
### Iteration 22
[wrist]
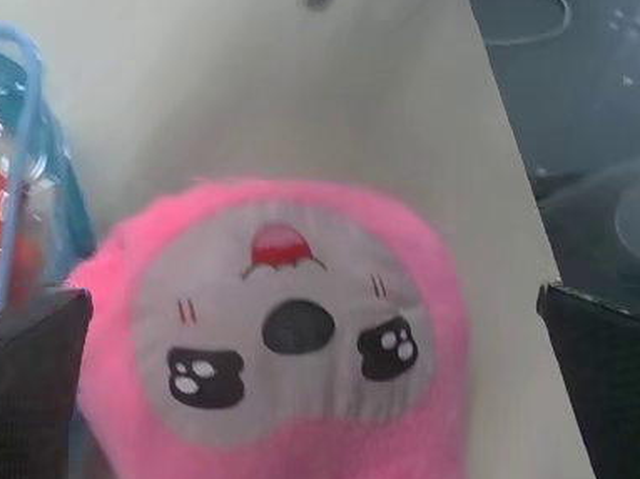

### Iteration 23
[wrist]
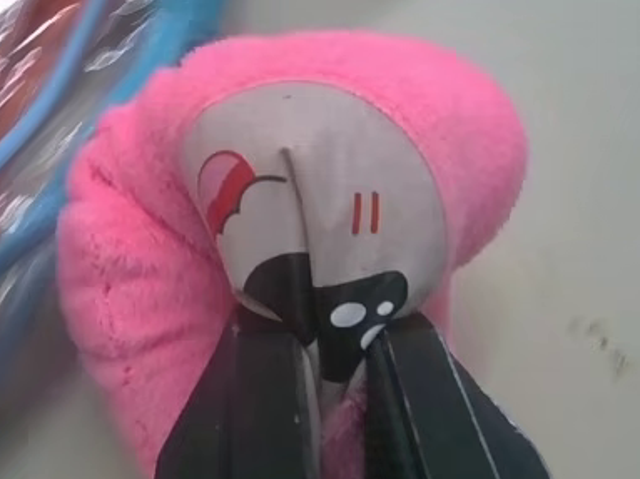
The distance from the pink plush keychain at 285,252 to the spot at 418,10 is 129 mm.
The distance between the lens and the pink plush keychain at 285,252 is 76 mm.
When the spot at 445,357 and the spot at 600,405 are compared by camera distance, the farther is the spot at 600,405.
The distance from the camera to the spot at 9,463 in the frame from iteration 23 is 119 mm.
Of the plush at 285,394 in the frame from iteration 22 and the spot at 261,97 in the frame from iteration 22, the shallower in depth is the plush at 285,394 in the frame from iteration 22.
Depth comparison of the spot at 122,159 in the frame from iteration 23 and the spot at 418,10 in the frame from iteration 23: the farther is the spot at 418,10 in the frame from iteration 23.
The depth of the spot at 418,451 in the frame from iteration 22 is 144 mm.
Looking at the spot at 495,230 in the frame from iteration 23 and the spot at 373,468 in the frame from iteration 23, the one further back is the spot at 495,230 in the frame from iteration 23.
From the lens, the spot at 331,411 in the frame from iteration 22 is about 136 mm away.
